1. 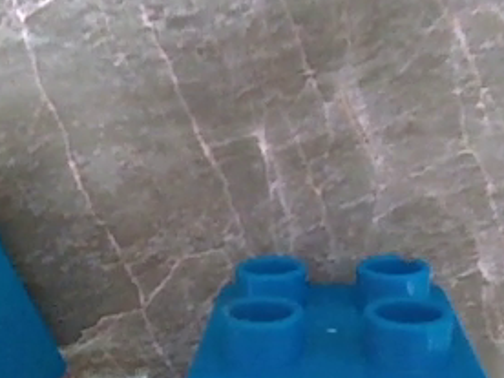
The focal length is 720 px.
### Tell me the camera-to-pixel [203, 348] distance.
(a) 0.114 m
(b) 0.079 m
b

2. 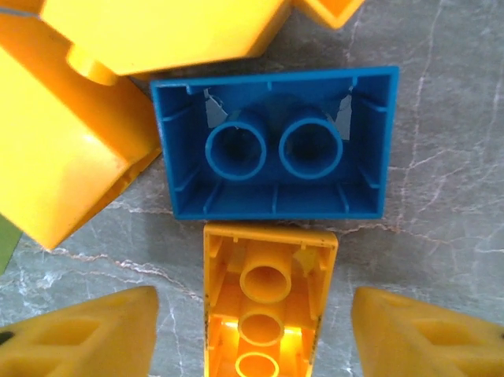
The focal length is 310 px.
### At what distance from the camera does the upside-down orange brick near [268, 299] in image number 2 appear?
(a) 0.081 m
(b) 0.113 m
a

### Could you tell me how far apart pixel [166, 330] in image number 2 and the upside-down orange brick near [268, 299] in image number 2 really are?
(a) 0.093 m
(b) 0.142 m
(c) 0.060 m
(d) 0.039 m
c

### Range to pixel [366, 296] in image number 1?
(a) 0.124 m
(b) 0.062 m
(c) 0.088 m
c

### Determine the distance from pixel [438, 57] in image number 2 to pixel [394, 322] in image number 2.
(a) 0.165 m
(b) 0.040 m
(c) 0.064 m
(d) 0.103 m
c

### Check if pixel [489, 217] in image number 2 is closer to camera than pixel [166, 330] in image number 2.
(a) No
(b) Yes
b

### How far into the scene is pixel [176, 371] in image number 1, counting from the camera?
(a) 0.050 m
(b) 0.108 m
b

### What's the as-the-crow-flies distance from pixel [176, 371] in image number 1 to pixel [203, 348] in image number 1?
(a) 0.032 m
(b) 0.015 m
a

